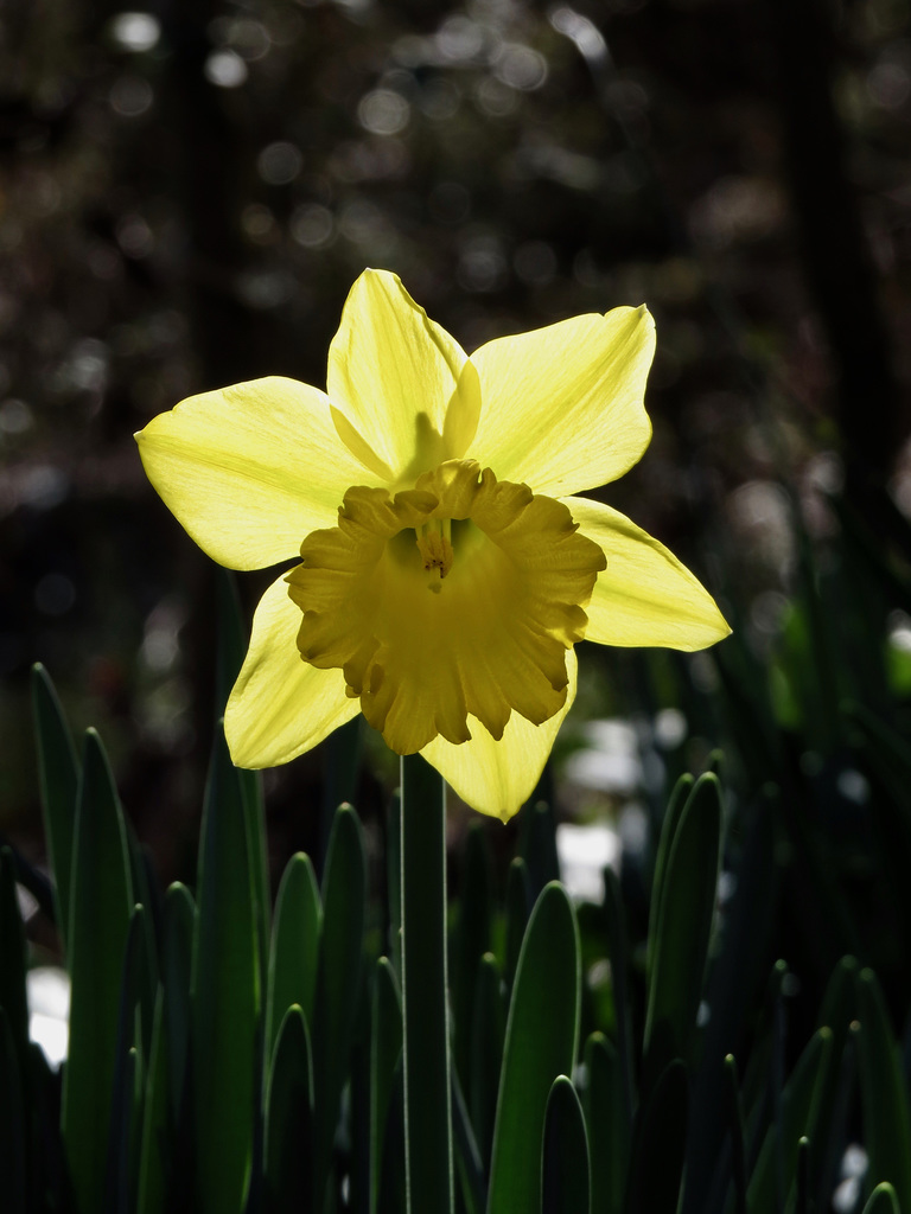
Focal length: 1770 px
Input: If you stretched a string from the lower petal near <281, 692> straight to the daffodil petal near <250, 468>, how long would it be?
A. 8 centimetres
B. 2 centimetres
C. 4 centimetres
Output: C
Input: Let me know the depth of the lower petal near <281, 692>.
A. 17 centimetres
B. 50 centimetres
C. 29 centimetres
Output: C
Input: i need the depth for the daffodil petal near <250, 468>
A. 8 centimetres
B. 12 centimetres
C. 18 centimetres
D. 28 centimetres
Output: D
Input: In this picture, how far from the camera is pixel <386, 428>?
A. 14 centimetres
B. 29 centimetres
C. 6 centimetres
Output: B
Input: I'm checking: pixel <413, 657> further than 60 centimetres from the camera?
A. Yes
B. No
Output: B
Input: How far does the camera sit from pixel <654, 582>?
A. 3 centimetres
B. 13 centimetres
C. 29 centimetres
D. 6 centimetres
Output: C
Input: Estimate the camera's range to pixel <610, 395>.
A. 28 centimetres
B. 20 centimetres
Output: A
